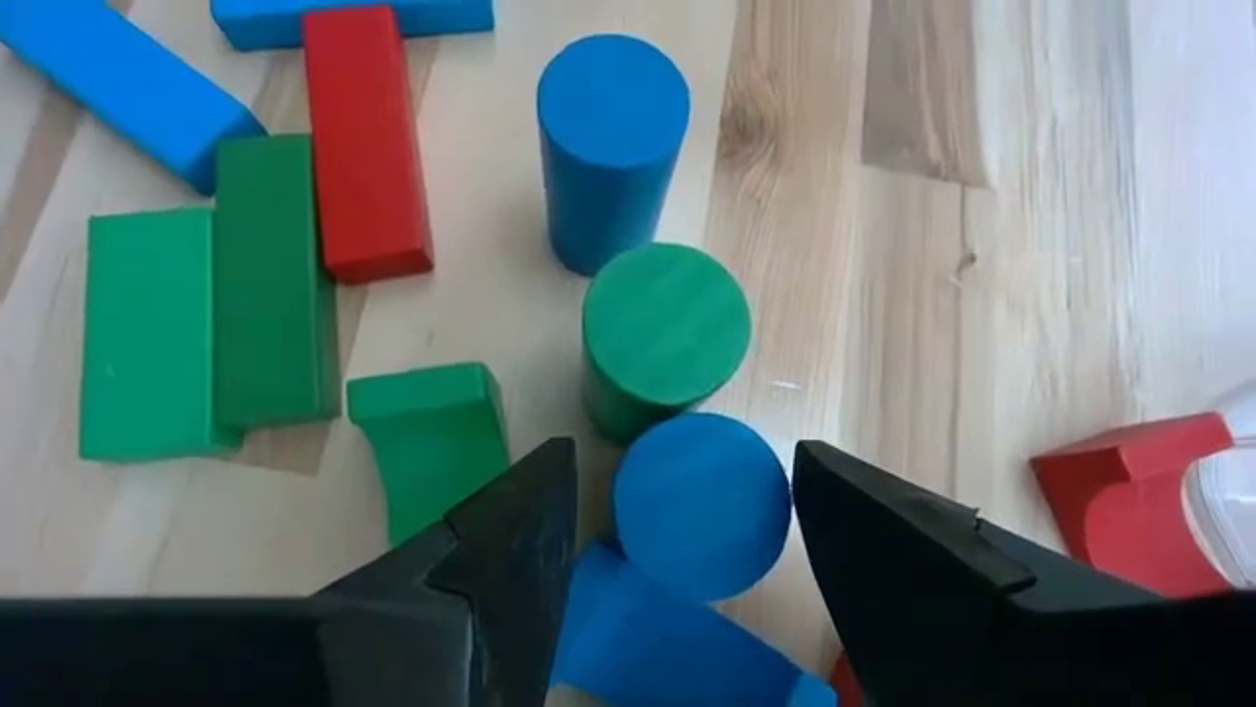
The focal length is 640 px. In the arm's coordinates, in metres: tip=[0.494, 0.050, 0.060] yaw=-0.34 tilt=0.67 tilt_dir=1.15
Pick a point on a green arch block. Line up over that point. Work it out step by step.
Green arch block: pixel (432, 442)
Going straight down, the gripper lands at: (705, 463)
Gap right in the picture ~ -0.056 m
Gap up in the picture ~ 0.009 m
Picture right, in the arm's axes = (cos(yaw), sin(yaw)) = (cos(-0.34), sin(-0.34)) = (0.943, -0.333)
Picture up, in the arm's axes = (-sin(yaw), cos(yaw)) = (0.333, 0.943)
Move = gap right * picture right + gap up * picture up = -0.056 * (0.943, -0.333) + 0.009 * (0.333, 0.943) = (-0.050, 0.027) m
Goal = tip + move = (0.494, 0.050) + (-0.050, 0.027) = (0.444, 0.077) m
Length of the move = sqrt((-0.050)**2 + 0.027**2) = 0.057 m
Lined up to begin with (within 0.02 m)? 0.057 >= 0.02, so no
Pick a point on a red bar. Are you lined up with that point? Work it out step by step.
Red bar: pixel (366, 167)
Going straight down, the gripper lands at: (705, 463)
Gap right in the picture ~ -0.080 m
Gap up in the picture ~ 0.079 m
Picture right, in the arm's axes = (cos(yaw), sin(yaw)) = (cos(-0.34), sin(-0.34)) = (0.943, -0.333)
Picture up, in the arm's axes = (-sin(yaw), cos(yaw)) = (0.333, 0.943)
Move = gap right * picture right + gap up * picture up = -0.080 * (0.943, -0.333) + 0.079 * (0.333, 0.943) = (-0.049, 0.101) m
Goal = tip + move = (0.494, 0.050) + (-0.049, 0.101) = (0.445, 0.151) m
Length of the move = sqrt((-0.049)**2 + 0.101**2) = 0.112 m
Lined up (within 0.02 m)? 0.112 >= 0.02, so no
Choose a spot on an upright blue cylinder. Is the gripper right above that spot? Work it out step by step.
Upright blue cylinder: pixel (703, 507)
Going straight down, the gripper lands at: (705, 463)
Gap right in the picture ~ -0.001 m
Gap up in the picture ~ -0.008 m
Picture right, in the arm's axes = (cos(yaw), sin(yaw)) = (cos(-0.34), sin(-0.34)) = (0.943, -0.333)
Picture up, in the arm's axes = (-sin(yaw), cos(yaw)) = (0.333, 0.943)
Move = gap right * picture right + gap up * picture up = -0.001 * (0.943, -0.333) + (-0.008) * (0.333, 0.943) = (-0.004, -0.007) m
Goal = tip + move = (0.494, 0.050) + (-0.004, -0.007) = (0.490, 0.043) m
Length of the move = sqrt((-0.004)**2 + (-0.007)**2) = 0.008 m
Lined up (within 0.02 m)? 0.008 < 0.02, so yes
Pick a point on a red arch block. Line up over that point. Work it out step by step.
Red arch block: pixel (1139, 501)
Going straight down, the gripper lands at: (705, 463)
Gap right in the picture ~ 0.114 m
Gap up in the picture ~ -0.002 m
Picture right, in the arm's axes = (cos(yaw), sin(yaw)) = (cos(-0.34), sin(-0.34)) = (0.943, -0.333)
Picture up, in the arm's axes = (-sin(yaw), cos(yaw)) = (0.333, 0.943)
Move = gap right * picture right + gap up * picture up = 0.114 * (0.943, -0.333) + (-0.002) * (0.333, 0.943) = (0.107, -0.040) m
Goal = tip + move = (0.494, 0.050) + (0.107, -0.040) = (0.601, 0.010) m
Length of the move = sqrt(0.107**2 + (-0.040)**2) = 0.114 m
Lined up to begin with (within 0.02 m)? 0.114 >= 0.02, so no
